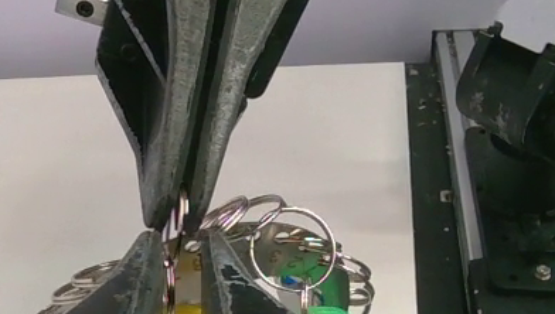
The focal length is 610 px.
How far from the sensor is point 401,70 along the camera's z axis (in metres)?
0.735

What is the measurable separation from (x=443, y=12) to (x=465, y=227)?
34.8 cm

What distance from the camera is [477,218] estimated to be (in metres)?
0.517

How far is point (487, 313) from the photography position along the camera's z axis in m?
0.445

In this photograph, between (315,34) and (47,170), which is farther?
(315,34)

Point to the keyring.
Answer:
(285, 241)

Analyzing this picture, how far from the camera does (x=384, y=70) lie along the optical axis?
740mm

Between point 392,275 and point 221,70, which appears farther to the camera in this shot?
point 392,275

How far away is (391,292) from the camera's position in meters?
0.474

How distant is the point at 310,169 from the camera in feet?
1.977

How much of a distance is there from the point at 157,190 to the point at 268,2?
56 mm

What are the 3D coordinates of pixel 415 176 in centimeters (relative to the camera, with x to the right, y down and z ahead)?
(12.5, 1.8, 58.9)

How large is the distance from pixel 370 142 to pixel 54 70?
506mm

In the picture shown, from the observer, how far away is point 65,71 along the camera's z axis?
2.881ft

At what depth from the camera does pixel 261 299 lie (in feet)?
0.327

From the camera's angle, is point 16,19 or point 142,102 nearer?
point 142,102

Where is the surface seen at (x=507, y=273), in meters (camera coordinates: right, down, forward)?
(0.163, 0.085, 0.464)

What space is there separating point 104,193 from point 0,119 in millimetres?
242
